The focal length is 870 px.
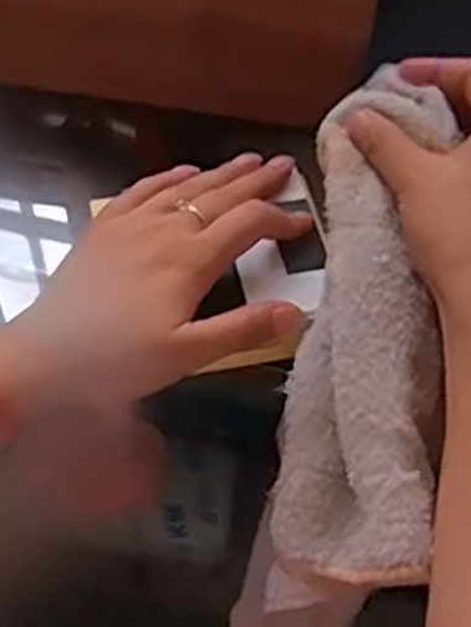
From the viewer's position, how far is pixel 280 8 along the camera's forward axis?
1.553 ft

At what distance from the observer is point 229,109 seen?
0.529m

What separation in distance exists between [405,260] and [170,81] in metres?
0.201

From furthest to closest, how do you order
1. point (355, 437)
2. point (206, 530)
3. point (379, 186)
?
point (206, 530)
point (379, 186)
point (355, 437)

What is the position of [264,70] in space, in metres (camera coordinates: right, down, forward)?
(0.016, -0.134, 0.504)

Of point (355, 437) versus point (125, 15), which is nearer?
point (355, 437)

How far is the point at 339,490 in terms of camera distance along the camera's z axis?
385 millimetres

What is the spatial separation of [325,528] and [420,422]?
2.50 inches

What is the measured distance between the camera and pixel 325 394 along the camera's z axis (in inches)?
15.20

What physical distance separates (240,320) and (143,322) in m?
0.046

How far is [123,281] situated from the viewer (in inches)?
15.15

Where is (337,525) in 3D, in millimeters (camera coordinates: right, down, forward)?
(46, 95, 383)

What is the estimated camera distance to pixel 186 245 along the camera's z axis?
0.398 meters

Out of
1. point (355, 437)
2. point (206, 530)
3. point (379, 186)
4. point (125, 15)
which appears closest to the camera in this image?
point (355, 437)

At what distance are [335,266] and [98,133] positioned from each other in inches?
10.39

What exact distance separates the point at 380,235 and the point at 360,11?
0.136 m

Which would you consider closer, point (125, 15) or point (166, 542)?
point (125, 15)

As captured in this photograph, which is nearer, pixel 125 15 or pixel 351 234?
pixel 351 234

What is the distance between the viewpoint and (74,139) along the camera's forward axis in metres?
0.602

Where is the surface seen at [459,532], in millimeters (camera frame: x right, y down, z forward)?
(89, 87, 338)

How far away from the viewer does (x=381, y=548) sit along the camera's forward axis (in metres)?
0.352

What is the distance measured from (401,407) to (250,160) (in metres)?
0.159

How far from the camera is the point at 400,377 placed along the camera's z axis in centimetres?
37.6
